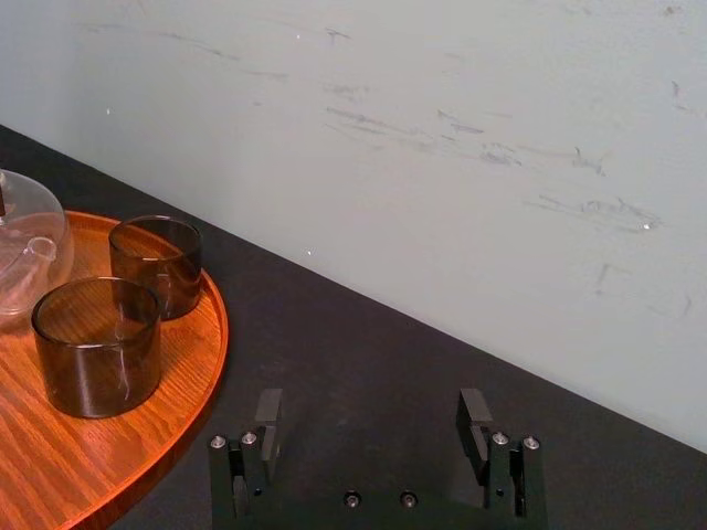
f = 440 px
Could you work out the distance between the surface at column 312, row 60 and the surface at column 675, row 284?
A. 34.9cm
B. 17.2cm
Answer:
A.
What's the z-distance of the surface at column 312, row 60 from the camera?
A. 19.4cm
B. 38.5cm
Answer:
B.
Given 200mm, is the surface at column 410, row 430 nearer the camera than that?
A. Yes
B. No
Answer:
B.
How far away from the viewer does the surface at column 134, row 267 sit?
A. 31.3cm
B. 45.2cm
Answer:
A.
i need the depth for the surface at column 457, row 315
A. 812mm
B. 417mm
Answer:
B.
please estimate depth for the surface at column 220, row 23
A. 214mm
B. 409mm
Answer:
B.
